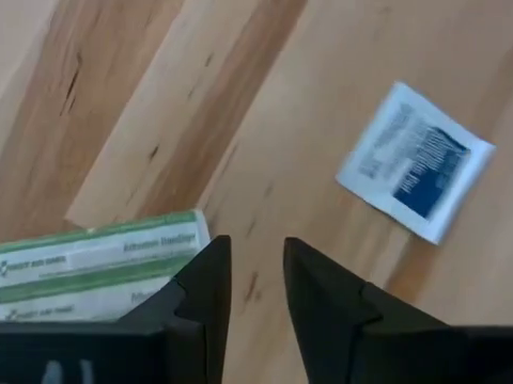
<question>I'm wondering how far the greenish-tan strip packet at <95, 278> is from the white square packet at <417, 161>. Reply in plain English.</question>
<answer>Measured point to point, the white square packet at <417, 161> and the greenish-tan strip packet at <95, 278> are 15 cm apart.</answer>
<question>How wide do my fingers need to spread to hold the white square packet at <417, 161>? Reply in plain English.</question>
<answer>The white square packet at <417, 161> has a width of 6 cm.</answer>
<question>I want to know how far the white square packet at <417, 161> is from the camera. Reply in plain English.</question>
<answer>The image puts the white square packet at <417, 161> at a depth of 16 cm.</answer>
